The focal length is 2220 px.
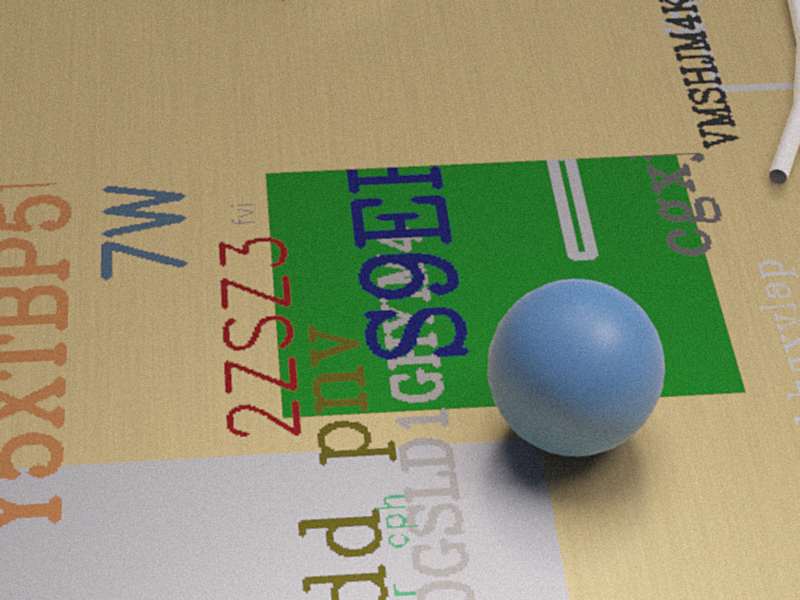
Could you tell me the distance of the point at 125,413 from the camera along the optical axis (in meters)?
0.56

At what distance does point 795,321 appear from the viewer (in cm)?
58.4

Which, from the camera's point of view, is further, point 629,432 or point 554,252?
point 554,252

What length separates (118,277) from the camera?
0.59 meters

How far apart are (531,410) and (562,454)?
19 mm

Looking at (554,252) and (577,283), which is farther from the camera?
(554,252)

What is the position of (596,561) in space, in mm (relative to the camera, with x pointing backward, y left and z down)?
(-521, -46, 61)

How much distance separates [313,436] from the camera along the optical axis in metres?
0.55

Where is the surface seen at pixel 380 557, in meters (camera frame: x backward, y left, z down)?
(-0.522, 0.005, 0.060)

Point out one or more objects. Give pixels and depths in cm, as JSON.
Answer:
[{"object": "ball", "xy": [576, 367], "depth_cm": 51.8}]

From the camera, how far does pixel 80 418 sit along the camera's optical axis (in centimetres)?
55.5

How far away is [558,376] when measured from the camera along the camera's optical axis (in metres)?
0.52

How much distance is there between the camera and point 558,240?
60.7 cm

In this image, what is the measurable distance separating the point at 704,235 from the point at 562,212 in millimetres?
40

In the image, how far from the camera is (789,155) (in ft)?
2.06

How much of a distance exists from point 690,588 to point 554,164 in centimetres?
15.9

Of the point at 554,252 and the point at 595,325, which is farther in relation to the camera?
the point at 554,252

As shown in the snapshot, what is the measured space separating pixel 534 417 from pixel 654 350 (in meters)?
0.03
